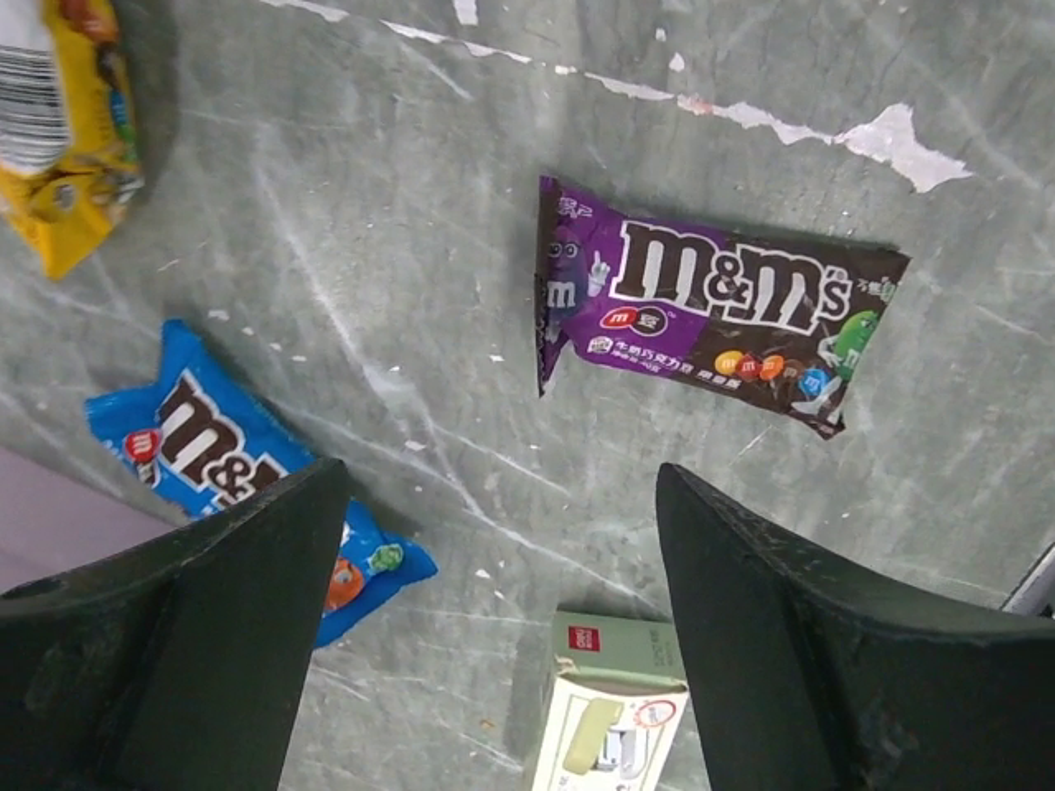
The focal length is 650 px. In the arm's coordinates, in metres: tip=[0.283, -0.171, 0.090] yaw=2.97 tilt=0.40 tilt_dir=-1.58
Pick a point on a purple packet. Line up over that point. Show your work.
Purple packet: pixel (755, 320)
Where the gripper would land: (545, 379)
Error right in the image ≈ 0.061 m
Error up in the image ≈ 0.019 m
Image right, in the arm's axes = (cos(yaw), sin(yaw)) = (cos(2.97), sin(2.97)) = (-0.985, 0.171)
Image up, in the arm's axes = (-sin(yaw), cos(yaw)) = (-0.171, -0.985)
Move = error right × image right + error up × image up = 0.061 × (-0.985, 0.171) + 0.019 × (-0.171, -0.985) = (-0.063, -0.008) m
Target = tip + move = (0.283, -0.171) + (-0.063, -0.008) = (0.220, -0.179) m
Distance to move = √((-0.063)² + (-0.008)²) = 0.064 m
Lined up already (within 0.02 m)? 0.064 ≥ 0.02, so no
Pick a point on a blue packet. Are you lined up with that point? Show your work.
Blue packet: pixel (200, 440)
Where the gripper would land: (545, 379)
Error right in the image ≈ -0.116 m
Error up in the image ≈ -0.025 m
Image right, in the arm's axes = (cos(yaw), sin(yaw)) = (cos(2.97), sin(2.97)) = (-0.985, 0.171)
Image up, in the arm's axes = (-sin(yaw), cos(yaw)) = (-0.171, -0.985)
Move = error right × image right + error up × image up = -0.116 × (-0.985, 0.171) + (-0.025) × (-0.171, -0.985) = (0.119, 0.005) m
Target = tip + move = (0.283, -0.171) + (0.119, 0.005) = (0.402, -0.166) m
Distance to move = √(0.119² + 0.005²) = 0.119 m
Lined up (within 0.02 m)? 0.119 ≥ 0.02, so no
